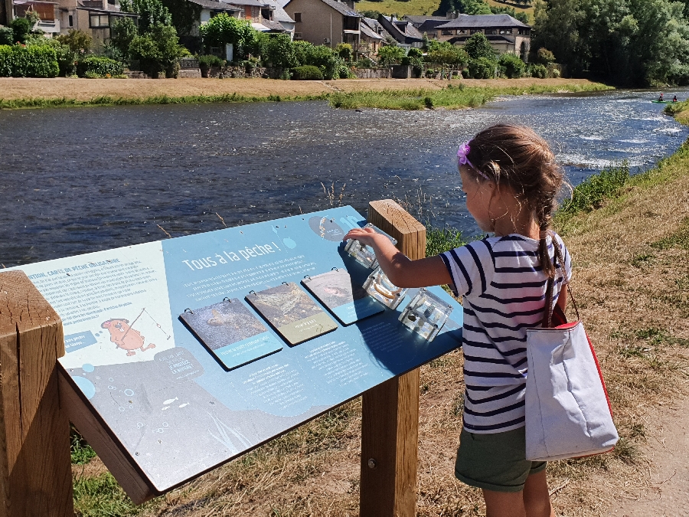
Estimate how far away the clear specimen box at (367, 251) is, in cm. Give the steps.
Endpoints: (383, 231), (356, 261)
Actual span: about 15.6 cm
Span in the image = sqrt((383 - 356)^2 + (261 - 231)^2) = 40 px
Focal length: about 700 px
Distance = focal length * actual span / span in the image = 700 * 15.6 / 40 = 273.0 cm
